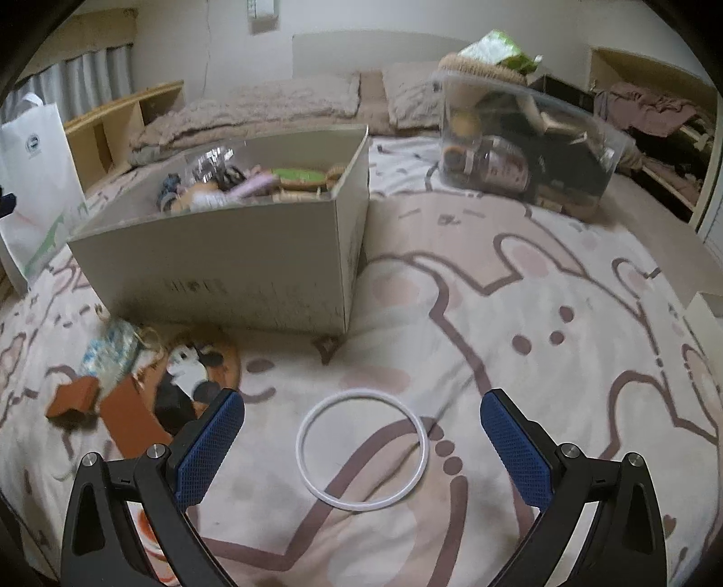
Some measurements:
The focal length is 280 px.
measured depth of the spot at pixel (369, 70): 0.79 m
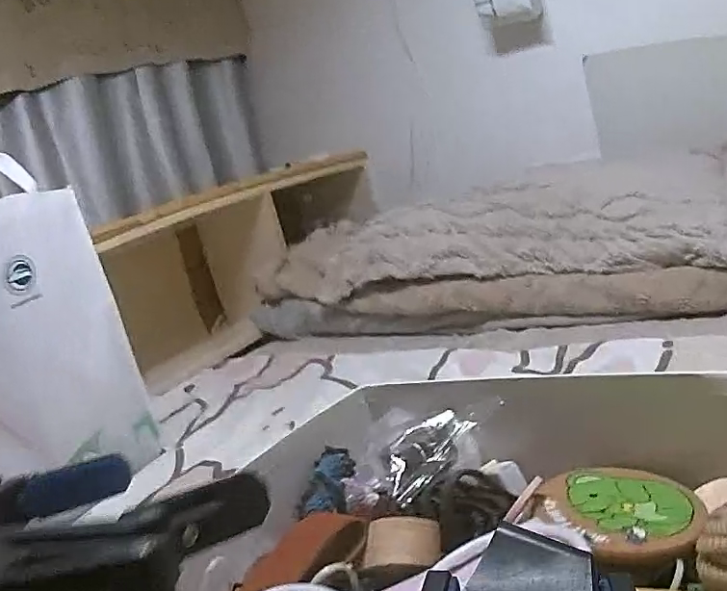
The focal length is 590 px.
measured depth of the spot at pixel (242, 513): 0.17 m
